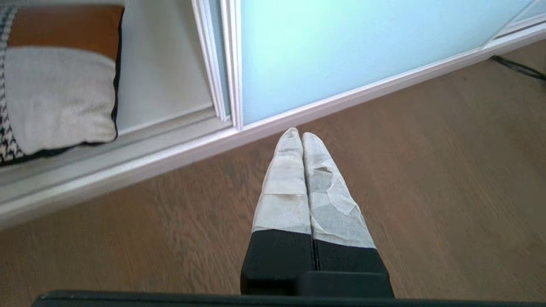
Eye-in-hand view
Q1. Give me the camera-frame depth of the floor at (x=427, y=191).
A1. I'd estimate 31.2in.

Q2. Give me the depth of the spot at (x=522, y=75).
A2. I'd estimate 38.8in.

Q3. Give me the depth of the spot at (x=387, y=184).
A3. I'd estimate 30.9in.

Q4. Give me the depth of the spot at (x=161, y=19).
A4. I'd estimate 29.6in.

